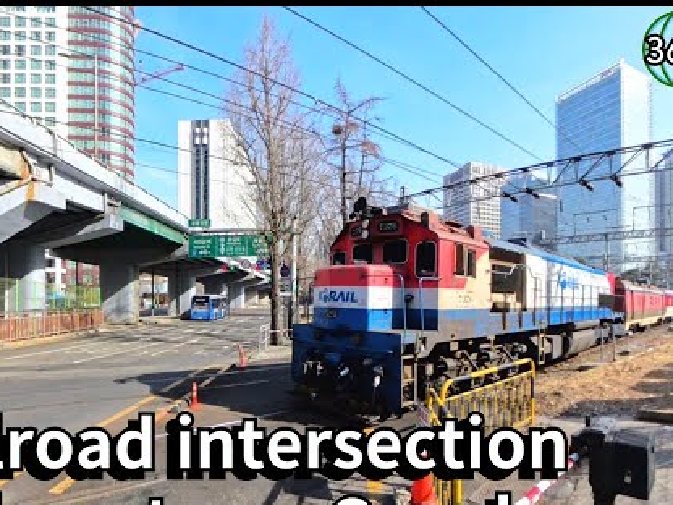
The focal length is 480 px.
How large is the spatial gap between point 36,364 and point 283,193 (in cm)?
1179

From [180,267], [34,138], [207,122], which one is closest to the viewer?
[34,138]

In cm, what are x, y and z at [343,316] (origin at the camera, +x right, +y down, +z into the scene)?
(14, 111, 819)

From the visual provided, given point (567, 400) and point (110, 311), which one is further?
point (110, 311)

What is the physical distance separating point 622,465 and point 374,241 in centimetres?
627

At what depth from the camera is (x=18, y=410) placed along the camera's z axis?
939 centimetres

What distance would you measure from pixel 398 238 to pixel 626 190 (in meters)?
17.6

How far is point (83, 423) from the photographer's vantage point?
8334 mm

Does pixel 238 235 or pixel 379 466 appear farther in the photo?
pixel 238 235

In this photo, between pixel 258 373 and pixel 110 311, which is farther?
pixel 110 311

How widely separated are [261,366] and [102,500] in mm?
9838

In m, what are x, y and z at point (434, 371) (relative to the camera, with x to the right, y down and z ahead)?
(1.70, 2.07, 8.03)

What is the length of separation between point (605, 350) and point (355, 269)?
14327mm

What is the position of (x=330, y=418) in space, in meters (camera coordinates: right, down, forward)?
(-0.09, 2.93, 8.23)

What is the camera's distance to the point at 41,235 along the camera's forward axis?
28322 millimetres

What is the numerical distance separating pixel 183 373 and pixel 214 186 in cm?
2633

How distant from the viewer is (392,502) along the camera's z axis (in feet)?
16.1

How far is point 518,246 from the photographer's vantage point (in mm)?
11295

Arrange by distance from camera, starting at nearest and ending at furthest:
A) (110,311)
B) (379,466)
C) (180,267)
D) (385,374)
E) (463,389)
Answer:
(379,466) → (385,374) → (463,389) → (110,311) → (180,267)

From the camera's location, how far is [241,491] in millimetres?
5355

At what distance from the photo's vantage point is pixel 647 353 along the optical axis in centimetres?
1534

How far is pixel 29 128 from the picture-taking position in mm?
20721

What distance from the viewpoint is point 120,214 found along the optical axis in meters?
29.7
